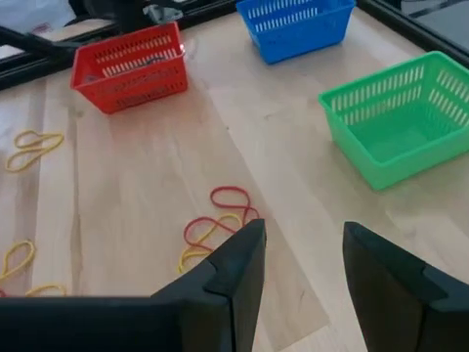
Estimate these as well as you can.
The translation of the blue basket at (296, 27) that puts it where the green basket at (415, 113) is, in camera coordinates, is 0.14 m right, 0.13 m down and 0.06 m back.
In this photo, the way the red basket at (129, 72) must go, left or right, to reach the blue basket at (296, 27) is right.
